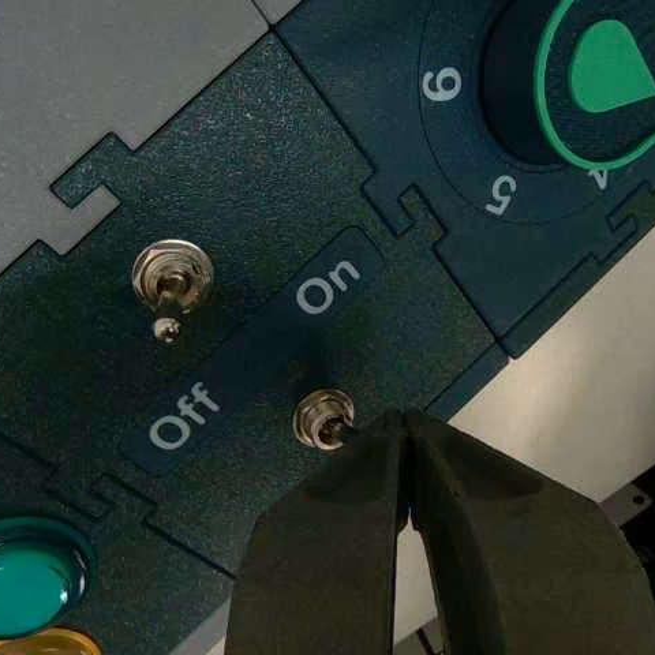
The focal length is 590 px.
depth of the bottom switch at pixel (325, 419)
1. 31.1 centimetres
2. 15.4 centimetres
2
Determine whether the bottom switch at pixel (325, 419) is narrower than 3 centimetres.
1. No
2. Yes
2
